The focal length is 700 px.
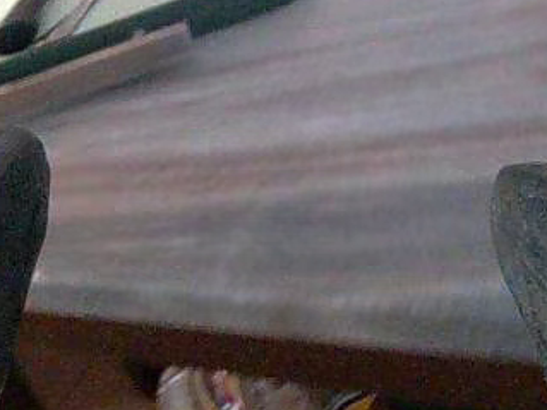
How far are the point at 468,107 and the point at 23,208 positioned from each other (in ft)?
0.539

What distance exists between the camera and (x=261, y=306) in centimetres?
18.3

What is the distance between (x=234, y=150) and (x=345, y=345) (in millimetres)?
87

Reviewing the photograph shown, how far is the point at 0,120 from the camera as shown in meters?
0.320

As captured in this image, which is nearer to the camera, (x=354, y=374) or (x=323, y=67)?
(x=354, y=374)

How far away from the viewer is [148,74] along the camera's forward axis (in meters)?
0.317

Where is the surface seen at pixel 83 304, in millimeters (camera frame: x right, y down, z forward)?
(-57, 30, 210)

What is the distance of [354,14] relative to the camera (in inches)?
12.08

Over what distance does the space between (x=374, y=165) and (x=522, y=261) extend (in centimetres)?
11.4

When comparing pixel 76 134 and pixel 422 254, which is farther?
pixel 76 134

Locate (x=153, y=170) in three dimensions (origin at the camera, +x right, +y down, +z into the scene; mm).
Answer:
(-43, -12, 243)

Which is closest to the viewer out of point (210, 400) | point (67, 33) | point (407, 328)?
point (407, 328)

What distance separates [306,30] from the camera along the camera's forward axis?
309 mm

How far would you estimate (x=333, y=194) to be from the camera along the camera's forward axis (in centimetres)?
20.3

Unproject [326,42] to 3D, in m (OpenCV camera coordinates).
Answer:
(0.022, -0.069, 0.292)

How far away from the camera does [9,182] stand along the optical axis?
84 mm

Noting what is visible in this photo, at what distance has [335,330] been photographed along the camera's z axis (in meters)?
0.176

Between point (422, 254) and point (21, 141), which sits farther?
point (422, 254)

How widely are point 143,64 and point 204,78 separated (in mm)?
41

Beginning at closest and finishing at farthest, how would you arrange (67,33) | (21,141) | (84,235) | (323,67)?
(21,141) → (84,235) → (323,67) → (67,33)

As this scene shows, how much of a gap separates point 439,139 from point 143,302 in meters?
0.099

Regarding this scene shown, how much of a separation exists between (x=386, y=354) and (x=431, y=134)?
0.073m

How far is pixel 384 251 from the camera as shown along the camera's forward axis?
0.590 feet
